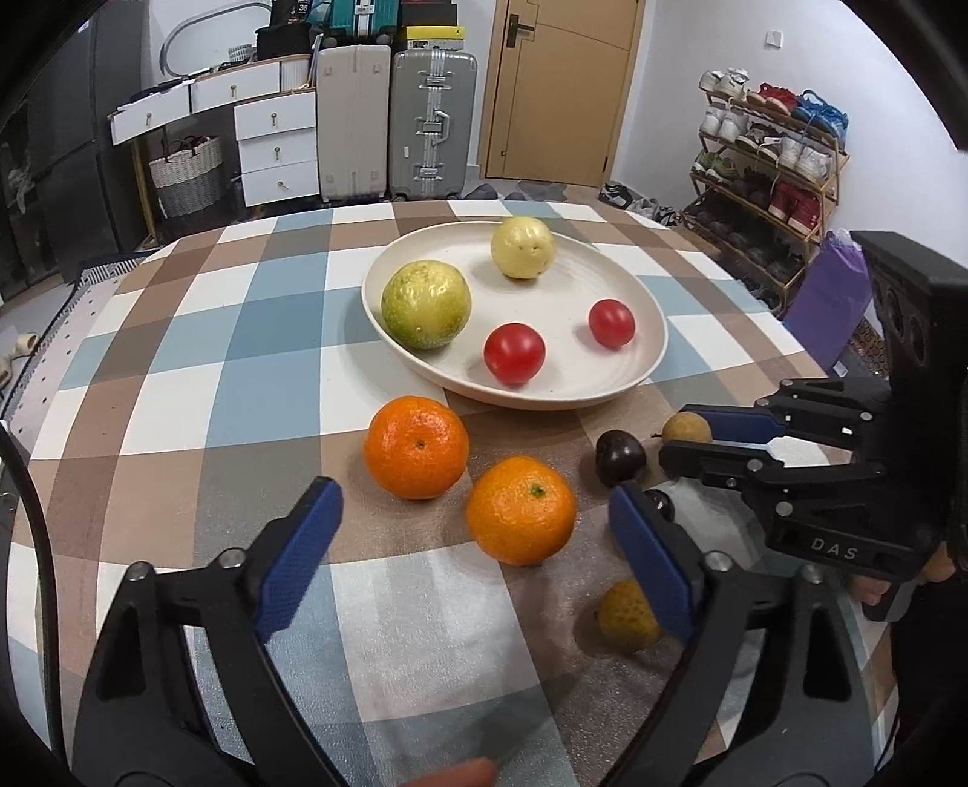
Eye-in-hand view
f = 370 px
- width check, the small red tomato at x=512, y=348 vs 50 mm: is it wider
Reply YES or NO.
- NO
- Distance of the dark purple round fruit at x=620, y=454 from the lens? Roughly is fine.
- 17 cm
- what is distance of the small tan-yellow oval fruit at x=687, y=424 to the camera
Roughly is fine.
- 18 cm
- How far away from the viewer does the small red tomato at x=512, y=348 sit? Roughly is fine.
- 20 cm
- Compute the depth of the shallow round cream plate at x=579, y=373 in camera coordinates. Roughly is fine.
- 24 cm
